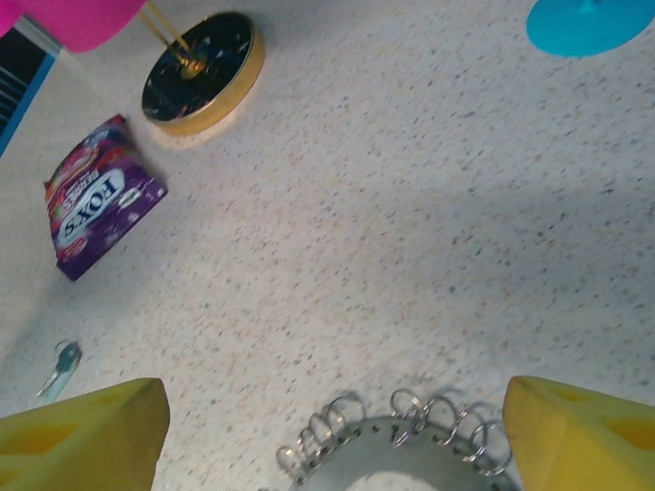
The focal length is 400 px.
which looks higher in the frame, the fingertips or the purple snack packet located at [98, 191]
the purple snack packet located at [98, 191]
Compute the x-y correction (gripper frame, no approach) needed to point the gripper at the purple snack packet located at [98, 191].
left by 0.237 meters; down by 0.054 meters
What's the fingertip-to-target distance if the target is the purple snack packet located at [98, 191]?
approximately 0.402 meters
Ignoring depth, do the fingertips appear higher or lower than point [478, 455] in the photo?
higher
